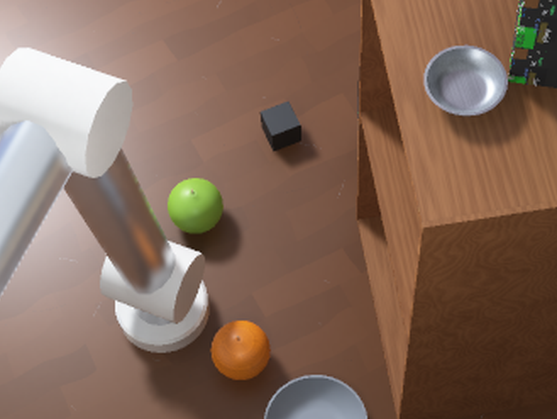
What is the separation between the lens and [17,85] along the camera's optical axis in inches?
46.41

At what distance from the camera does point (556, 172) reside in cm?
119.7

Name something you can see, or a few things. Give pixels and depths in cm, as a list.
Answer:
- block (281,126): 183.5 cm
- bowl (466,80): 124.2 cm

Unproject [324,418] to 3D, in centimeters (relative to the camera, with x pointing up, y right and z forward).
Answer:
(-26.7, 5.9, 167.5)

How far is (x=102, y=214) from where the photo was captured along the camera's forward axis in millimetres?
1361

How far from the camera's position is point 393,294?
1.750m

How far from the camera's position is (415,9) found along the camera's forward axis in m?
1.288

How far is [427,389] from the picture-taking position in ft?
5.115

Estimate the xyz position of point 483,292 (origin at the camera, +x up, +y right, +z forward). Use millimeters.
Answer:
(-84, 208, 1326)

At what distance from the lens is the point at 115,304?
1.731 meters

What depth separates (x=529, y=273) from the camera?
4.273ft
